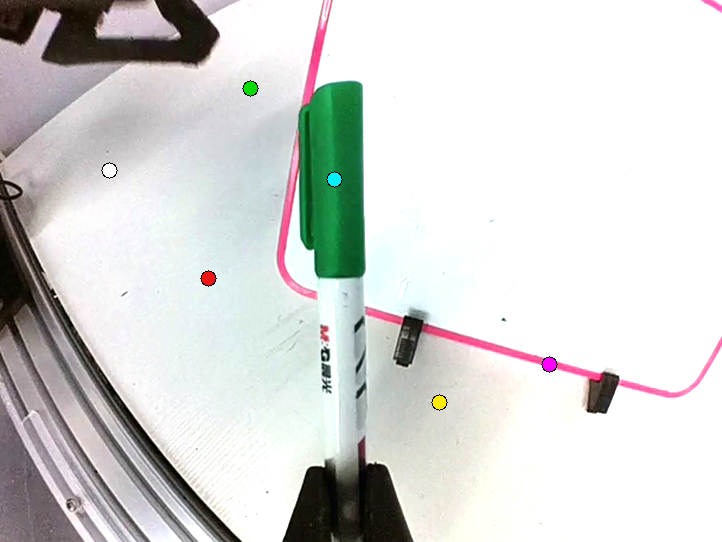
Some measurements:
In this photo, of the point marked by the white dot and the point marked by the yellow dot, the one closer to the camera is the point marked by the yellow dot.
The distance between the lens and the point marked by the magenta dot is 11 inches.
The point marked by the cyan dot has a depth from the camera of 3 inches.
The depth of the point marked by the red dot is 12 inches.
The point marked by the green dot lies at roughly 17 inches from the camera.
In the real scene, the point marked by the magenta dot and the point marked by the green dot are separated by 16 inches, point to point.
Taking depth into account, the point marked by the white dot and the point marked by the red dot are 7 inches apart.
